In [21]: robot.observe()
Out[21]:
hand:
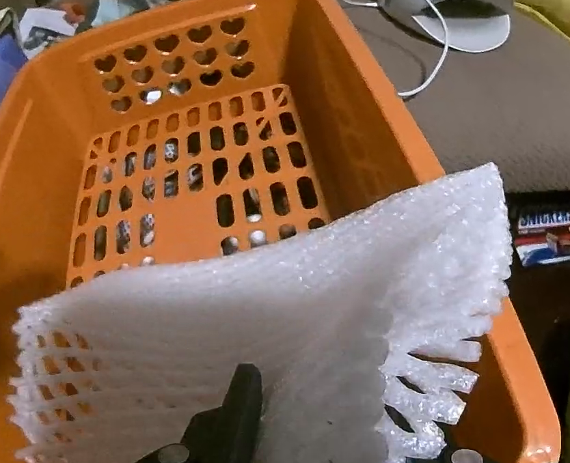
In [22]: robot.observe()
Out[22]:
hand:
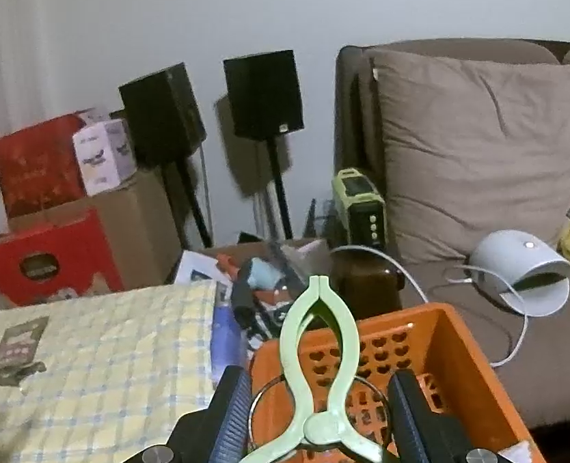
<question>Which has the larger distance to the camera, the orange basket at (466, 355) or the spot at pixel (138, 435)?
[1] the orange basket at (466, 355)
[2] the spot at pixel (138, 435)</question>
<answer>[1]</answer>
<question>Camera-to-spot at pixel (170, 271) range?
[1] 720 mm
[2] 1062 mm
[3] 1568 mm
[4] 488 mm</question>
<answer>[2]</answer>
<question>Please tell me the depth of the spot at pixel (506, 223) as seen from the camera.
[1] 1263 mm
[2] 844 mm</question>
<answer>[2]</answer>
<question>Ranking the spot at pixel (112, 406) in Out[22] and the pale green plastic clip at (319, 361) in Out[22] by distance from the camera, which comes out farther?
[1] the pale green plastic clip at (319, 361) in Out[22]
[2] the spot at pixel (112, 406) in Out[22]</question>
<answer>[1]</answer>
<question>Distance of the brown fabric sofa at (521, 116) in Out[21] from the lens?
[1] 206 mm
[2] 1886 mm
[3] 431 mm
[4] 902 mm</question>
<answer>[3]</answer>
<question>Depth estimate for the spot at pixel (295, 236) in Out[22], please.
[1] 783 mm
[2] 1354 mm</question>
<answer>[2]</answer>
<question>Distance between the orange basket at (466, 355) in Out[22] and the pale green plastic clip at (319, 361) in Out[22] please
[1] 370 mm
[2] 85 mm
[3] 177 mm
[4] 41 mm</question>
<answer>[3]</answer>
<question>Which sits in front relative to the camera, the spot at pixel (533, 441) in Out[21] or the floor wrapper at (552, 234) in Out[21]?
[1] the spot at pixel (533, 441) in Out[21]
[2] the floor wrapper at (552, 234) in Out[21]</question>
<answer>[1]</answer>
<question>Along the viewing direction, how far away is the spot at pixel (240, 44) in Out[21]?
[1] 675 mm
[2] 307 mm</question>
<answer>[2]</answer>
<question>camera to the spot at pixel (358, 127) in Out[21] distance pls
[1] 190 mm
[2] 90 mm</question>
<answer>[1]</answer>
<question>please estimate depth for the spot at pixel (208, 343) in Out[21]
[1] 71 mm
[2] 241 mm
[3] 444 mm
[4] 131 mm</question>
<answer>[4]</answer>
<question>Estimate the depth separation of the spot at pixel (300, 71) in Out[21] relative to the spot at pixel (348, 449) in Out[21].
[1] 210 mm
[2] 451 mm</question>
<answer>[1]</answer>
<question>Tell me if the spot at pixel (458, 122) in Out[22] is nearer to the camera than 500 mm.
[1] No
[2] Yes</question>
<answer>[1]</answer>
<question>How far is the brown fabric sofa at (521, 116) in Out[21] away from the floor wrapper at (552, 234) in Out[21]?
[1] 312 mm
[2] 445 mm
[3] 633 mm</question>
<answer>[2]</answer>
